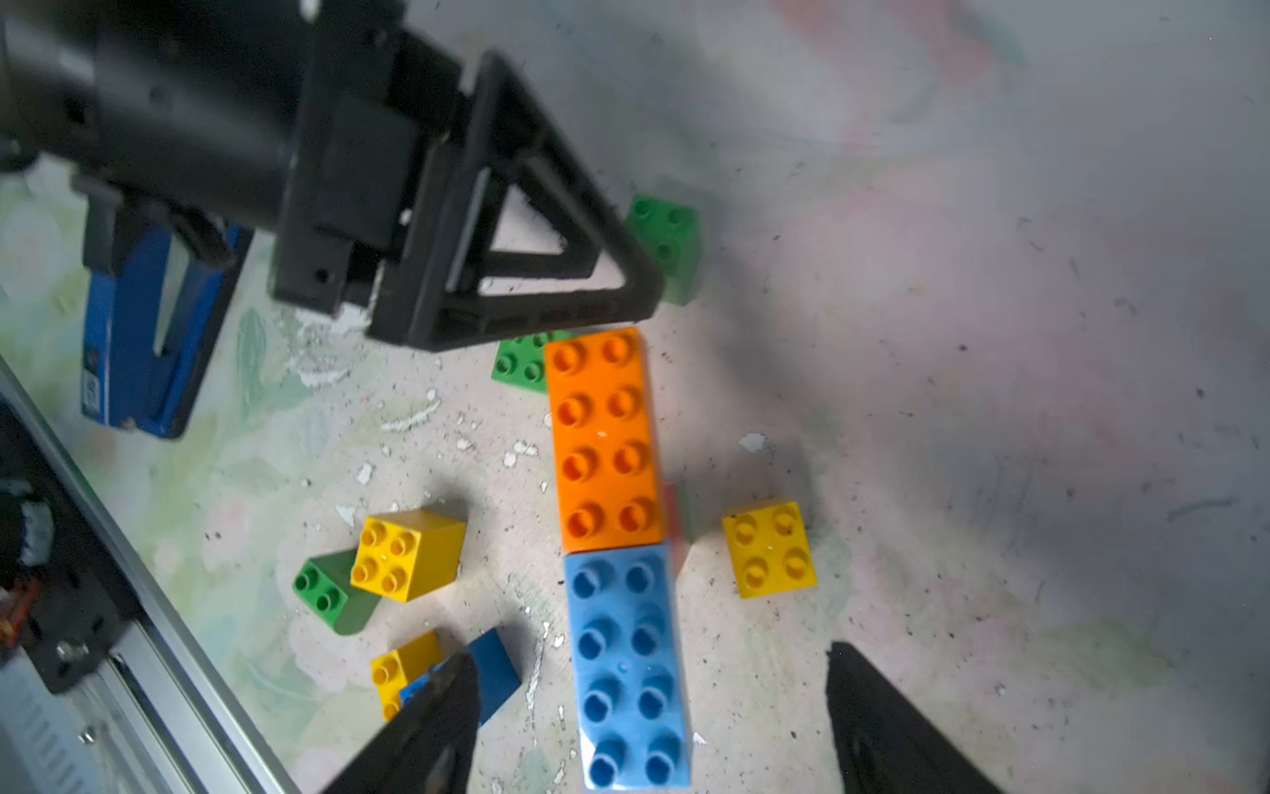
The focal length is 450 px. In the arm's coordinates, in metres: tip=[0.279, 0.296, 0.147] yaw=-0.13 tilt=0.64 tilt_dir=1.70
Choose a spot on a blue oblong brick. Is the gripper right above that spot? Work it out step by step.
Blue oblong brick: at (629, 667)
Going straight down, the gripper lands at: (668, 617)
Offset right in the picture ≈ -0.011 m
Offset up in the picture ≈ -0.013 m
Picture right, in the arm's axes = (cos(yaw), sin(yaw)) = (cos(-0.13), sin(-0.13)) = (0.992, -0.130)
Picture up, in the arm's axes = (-sin(yaw), cos(yaw)) = (0.130, 0.992)
Move = offset right · picture right + offset up · picture up = -0.011 · (0.992, -0.130) + (-0.013) · (0.130, 0.992) = (-0.013, -0.011) m
Goal = tip + move = (0.279, 0.296) + (-0.013, -0.011) = (0.266, 0.285) m
Distance to move = √((-0.013)² + (-0.011)²) = 0.017 m
Lined up (within 0.02 m)? 0.017 < 0.02, so yes
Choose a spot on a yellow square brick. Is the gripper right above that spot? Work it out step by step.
Yellow square brick: at (770, 550)
Going straight down, the gripper lands at: (668, 617)
Offset right in the picture ≈ 0.035 m
Offset up in the picture ≈ 0.012 m
Picture right, in the arm's axes = (cos(yaw), sin(yaw)) = (cos(-0.13), sin(-0.13)) = (0.992, -0.130)
Picture up, in the arm's axes = (-sin(yaw), cos(yaw)) = (0.130, 0.992)
Move = offset right · picture right + offset up · picture up = 0.035 · (0.992, -0.130) + 0.012 · (0.130, 0.992) = (0.036, 0.007) m
Goal = tip + move = (0.279, 0.296) + (0.036, 0.007) = (0.315, 0.303) m
Distance to move = √(0.036² + 0.007²) = 0.037 m
Lined up (within 0.02 m)? 0.037 ≥ 0.02, so no
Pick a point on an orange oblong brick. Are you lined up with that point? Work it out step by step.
Orange oblong brick: at (606, 441)
Going straight down, the gripper lands at: (668, 617)
Offset right in the picture ≈ -0.019 m
Offset up in the picture ≈ 0.049 m
Picture right, in the arm's axes = (cos(yaw), sin(yaw)) = (cos(-0.13), sin(-0.13)) = (0.992, -0.130)
Picture up, in the arm's axes = (-sin(yaw), cos(yaw)) = (0.130, 0.992)
Move = offset right · picture right + offset up · picture up = -0.019 · (0.992, -0.130) + 0.049 · (0.130, 0.992) = (-0.012, 0.051) m
Goal = tip + move = (0.279, 0.296) + (-0.012, 0.051) = (0.267, 0.347) m
Distance to move = √((-0.012)² + 0.051²) = 0.052 m
Lined up (within 0.02 m)? 0.052 ≥ 0.02, so no
